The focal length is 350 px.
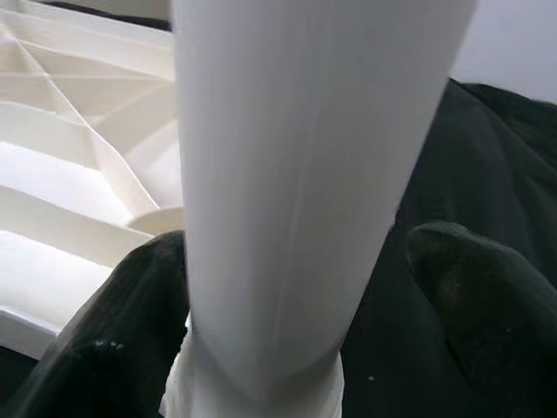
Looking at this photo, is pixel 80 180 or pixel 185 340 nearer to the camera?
pixel 185 340

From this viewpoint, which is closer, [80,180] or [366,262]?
[366,262]

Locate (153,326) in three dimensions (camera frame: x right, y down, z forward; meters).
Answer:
(-0.023, 0.023, 0.065)

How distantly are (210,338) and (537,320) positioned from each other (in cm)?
5.7

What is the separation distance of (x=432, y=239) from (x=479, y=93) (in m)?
0.42

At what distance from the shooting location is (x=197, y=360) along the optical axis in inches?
2.93

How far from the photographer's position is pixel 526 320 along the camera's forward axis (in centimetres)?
6.0

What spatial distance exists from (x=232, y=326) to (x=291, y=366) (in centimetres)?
1.5

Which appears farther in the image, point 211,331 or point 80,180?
point 80,180

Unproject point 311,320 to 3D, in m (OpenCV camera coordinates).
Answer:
(0.006, 0.020, 0.062)

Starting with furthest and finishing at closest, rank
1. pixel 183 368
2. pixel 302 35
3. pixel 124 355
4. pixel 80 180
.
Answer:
1. pixel 80 180
2. pixel 183 368
3. pixel 124 355
4. pixel 302 35

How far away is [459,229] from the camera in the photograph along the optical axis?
0.08 meters

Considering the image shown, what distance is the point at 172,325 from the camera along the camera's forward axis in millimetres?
70

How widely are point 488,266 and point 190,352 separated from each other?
6.5cm

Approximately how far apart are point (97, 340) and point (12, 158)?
201mm

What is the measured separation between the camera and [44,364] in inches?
2.16

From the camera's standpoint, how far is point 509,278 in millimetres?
66

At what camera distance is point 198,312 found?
6.7 centimetres

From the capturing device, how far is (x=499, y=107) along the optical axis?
40.5 centimetres

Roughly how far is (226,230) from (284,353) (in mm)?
27

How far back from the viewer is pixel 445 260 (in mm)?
81

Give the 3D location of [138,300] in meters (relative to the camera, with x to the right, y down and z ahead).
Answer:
(-0.025, 0.017, 0.063)

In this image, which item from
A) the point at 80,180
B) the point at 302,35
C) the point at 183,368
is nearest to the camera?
the point at 302,35
